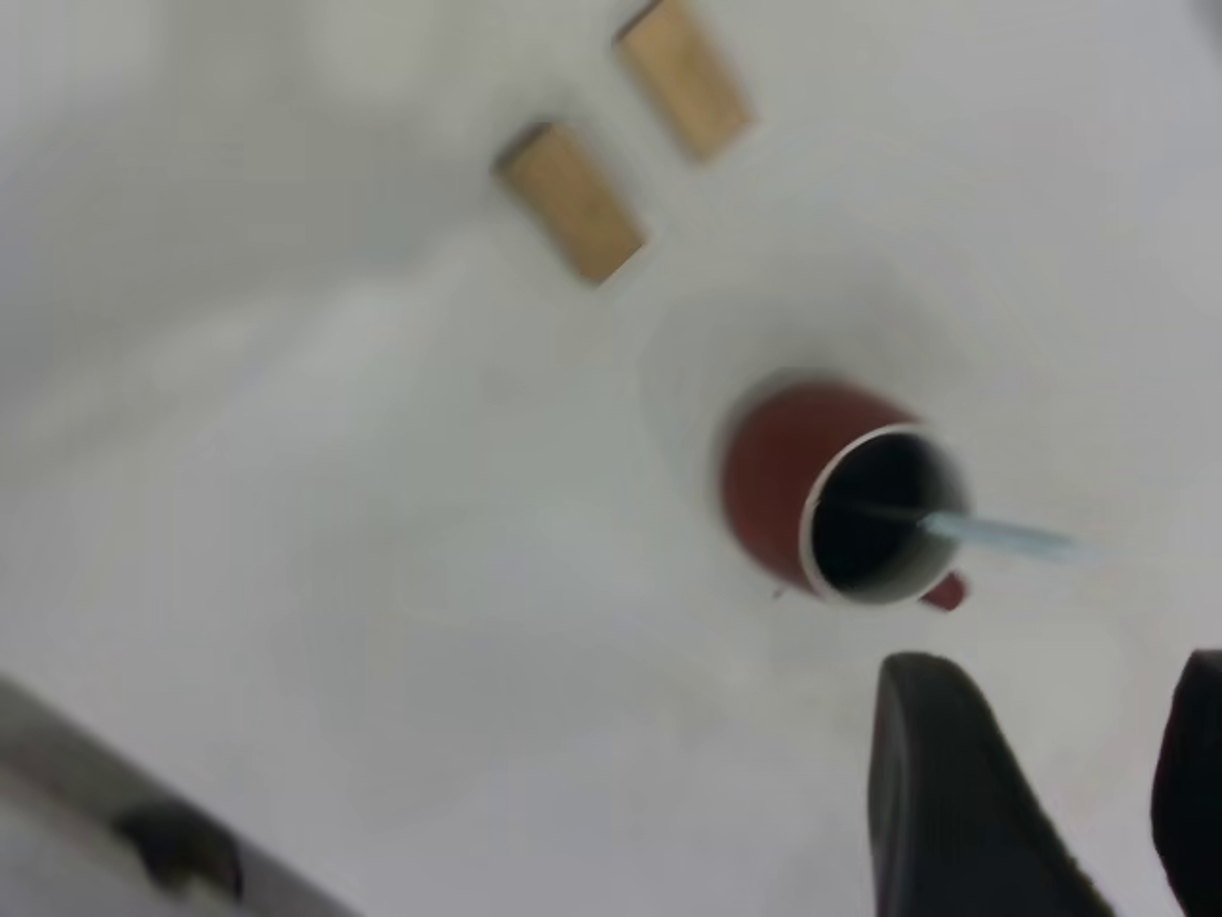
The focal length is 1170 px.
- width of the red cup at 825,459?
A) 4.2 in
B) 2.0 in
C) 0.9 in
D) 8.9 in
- A
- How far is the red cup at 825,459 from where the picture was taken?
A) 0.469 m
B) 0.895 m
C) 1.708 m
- A
